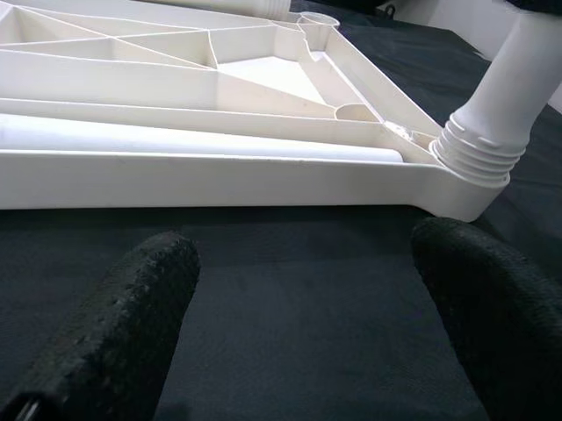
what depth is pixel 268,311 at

Approximately 177 millimeters.

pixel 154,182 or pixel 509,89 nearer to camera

Pretty sure it's pixel 154,182.

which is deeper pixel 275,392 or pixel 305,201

Farther: pixel 305,201

